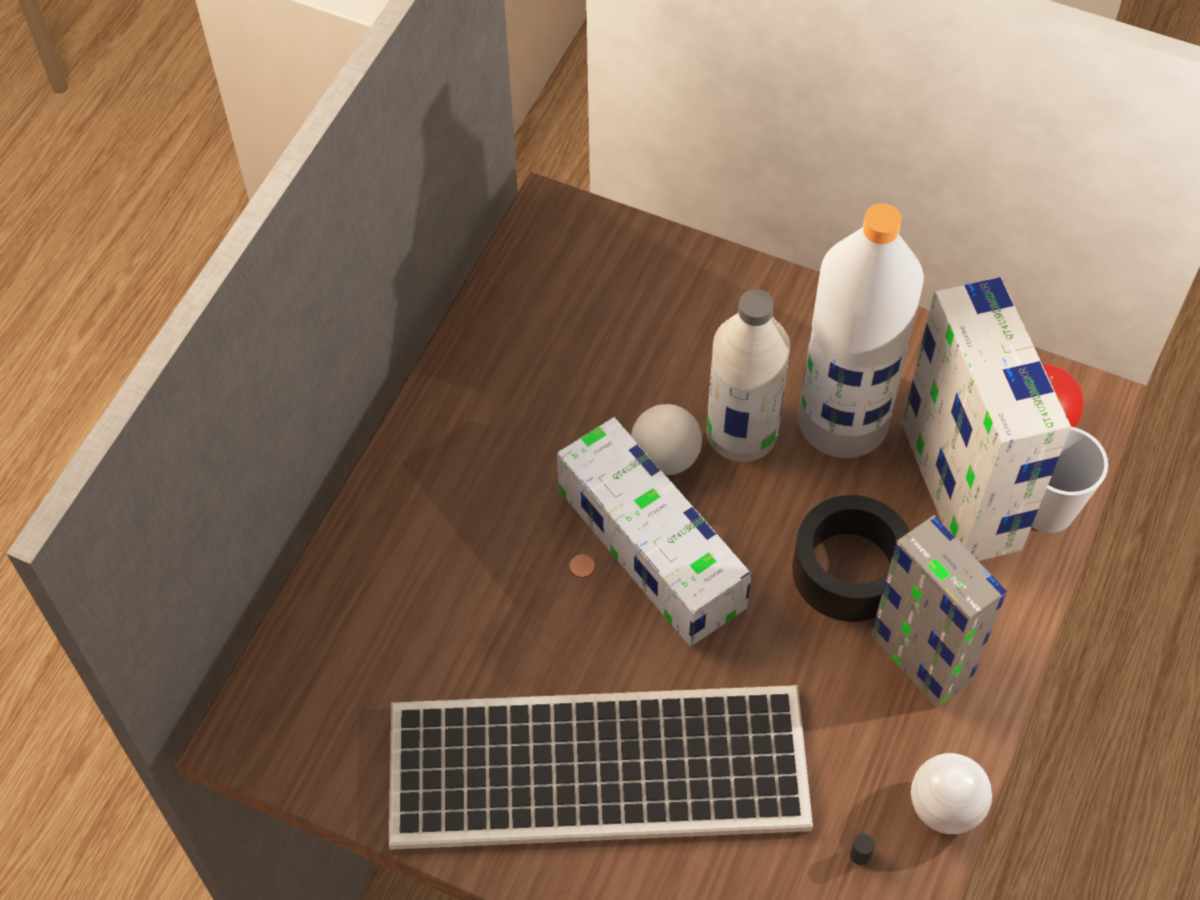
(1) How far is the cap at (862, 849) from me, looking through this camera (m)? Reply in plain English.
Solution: The depth is 1.5 m.
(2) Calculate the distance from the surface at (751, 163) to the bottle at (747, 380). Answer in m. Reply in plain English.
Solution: 0.5 m
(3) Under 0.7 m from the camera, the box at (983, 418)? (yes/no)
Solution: no
